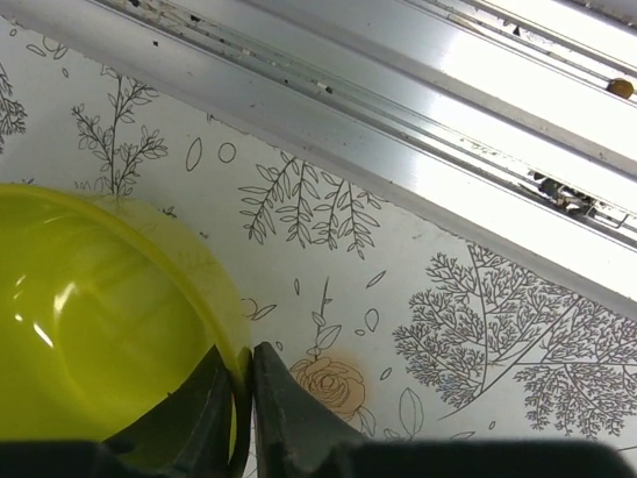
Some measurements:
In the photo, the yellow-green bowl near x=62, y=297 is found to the left of the gripper.
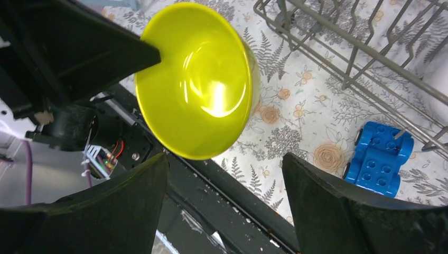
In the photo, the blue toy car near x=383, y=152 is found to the right of the gripper.
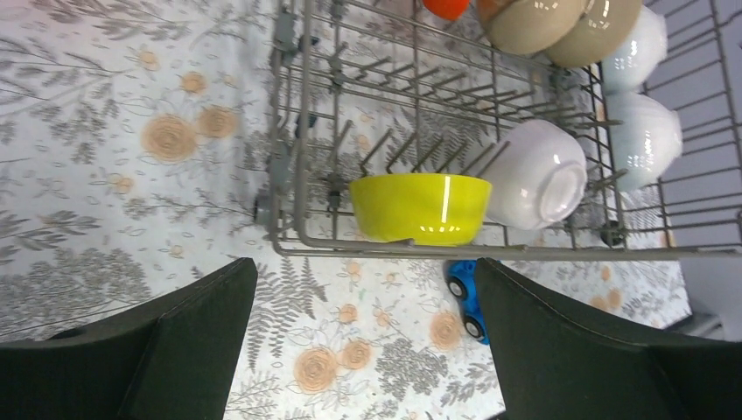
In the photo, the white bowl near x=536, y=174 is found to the right of the gripper.
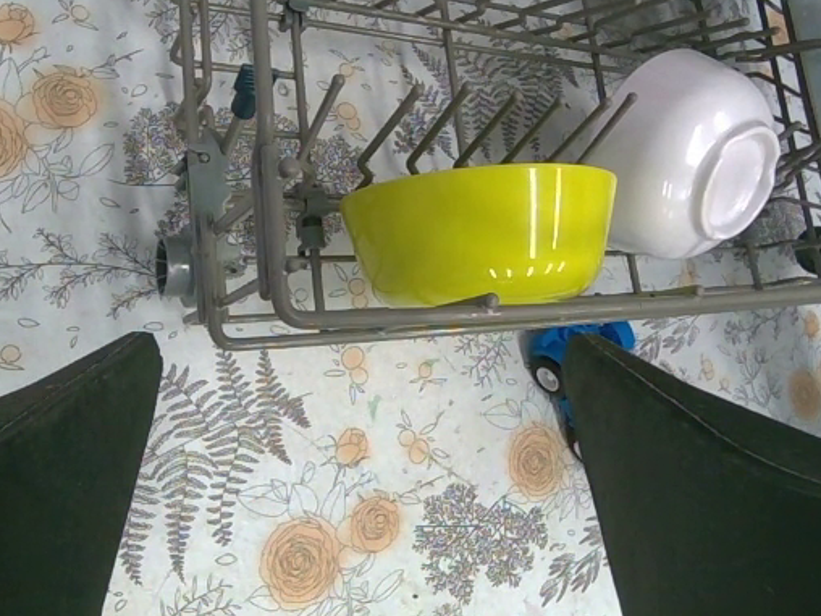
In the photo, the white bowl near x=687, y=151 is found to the right of the gripper.
